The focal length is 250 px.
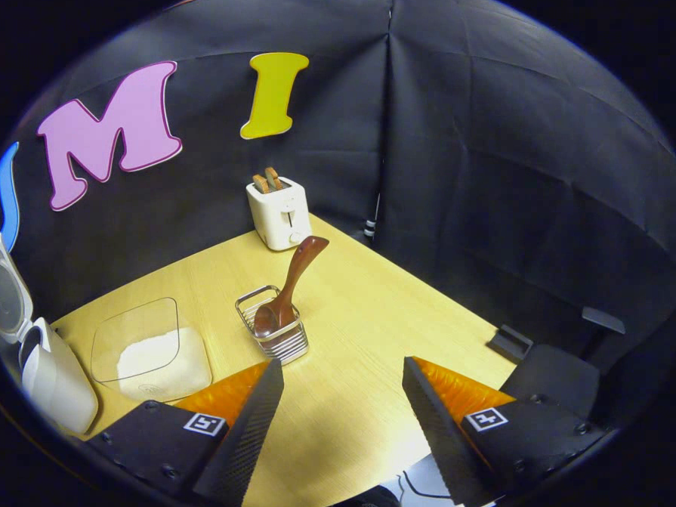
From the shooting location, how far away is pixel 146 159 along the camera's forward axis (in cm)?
37.6

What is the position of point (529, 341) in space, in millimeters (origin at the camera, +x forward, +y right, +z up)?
(317, 360, -181)

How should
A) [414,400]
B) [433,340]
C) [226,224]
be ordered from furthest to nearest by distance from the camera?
[226,224]
[433,340]
[414,400]

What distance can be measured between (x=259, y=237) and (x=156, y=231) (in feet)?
1.024

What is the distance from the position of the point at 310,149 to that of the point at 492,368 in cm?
77.5

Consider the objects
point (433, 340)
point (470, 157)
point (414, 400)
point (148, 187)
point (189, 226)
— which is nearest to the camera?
point (414, 400)

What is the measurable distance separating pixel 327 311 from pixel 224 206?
17.73 inches

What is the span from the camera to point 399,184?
2.422 ft

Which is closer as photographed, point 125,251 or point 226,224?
point 125,251

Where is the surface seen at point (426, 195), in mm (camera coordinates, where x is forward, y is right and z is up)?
(678, 266, 200)

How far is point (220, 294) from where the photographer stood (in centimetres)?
49.7

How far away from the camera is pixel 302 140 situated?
0.655m

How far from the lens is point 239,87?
16.60 inches

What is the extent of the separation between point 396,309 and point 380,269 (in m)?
0.136

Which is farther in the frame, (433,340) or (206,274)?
(206,274)

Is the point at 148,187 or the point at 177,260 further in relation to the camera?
the point at 177,260

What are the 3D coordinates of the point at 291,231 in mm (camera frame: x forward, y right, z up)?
(611, -118, 64)

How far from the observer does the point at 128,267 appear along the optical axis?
1.636ft

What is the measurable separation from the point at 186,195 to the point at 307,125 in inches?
16.21

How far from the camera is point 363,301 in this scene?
47.3cm

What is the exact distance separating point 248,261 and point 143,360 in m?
0.387

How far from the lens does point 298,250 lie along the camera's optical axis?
290 millimetres

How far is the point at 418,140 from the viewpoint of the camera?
61.2 cm
